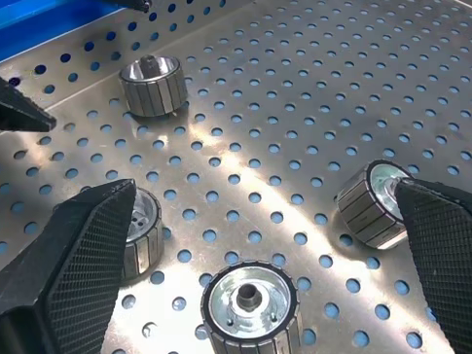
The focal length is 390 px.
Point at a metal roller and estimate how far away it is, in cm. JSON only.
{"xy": [249, 302], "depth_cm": 14.2}
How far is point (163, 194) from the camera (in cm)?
20.8
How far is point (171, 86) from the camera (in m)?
0.225
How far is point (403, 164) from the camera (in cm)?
22.7
